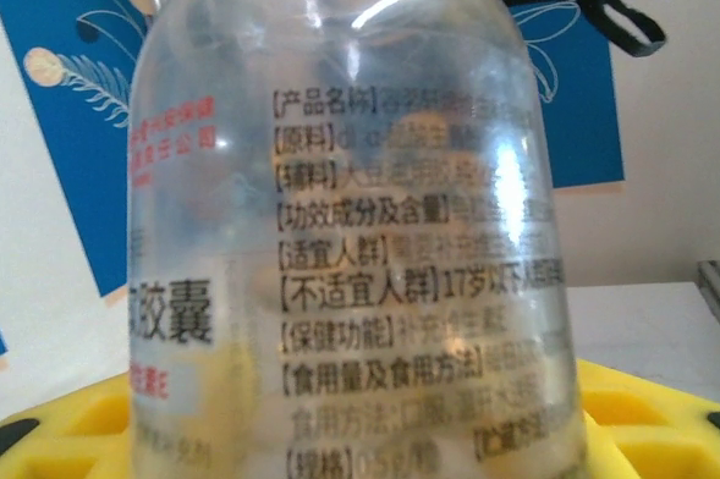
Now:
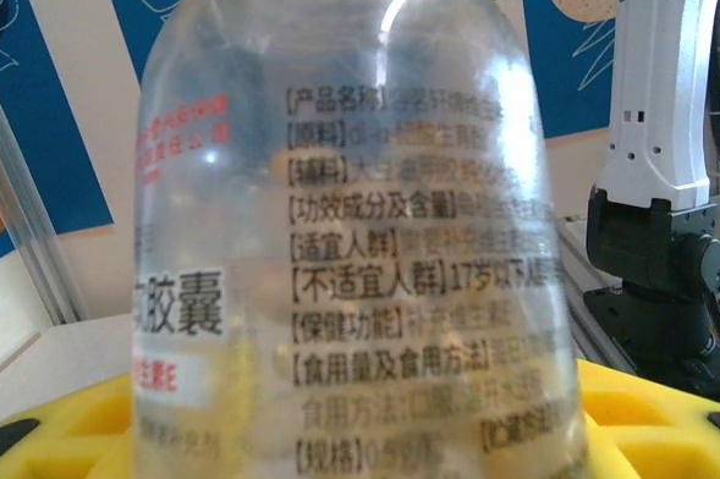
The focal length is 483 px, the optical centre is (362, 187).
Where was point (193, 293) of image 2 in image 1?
moved
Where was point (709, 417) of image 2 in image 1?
on the gripper
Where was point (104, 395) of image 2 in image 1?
on the gripper
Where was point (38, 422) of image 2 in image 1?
on the gripper
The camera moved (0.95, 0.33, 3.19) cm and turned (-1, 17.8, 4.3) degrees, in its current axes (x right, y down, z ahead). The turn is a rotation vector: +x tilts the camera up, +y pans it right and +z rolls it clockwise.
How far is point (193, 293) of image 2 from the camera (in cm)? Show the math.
Match in image 1: it moved, so can't triangulate
Depth by eye ~ 5.0 cm
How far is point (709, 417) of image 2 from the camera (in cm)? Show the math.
Match in image 1: it moves with the camera, so can't triangulate
Depth by eye ~ 6.2 cm
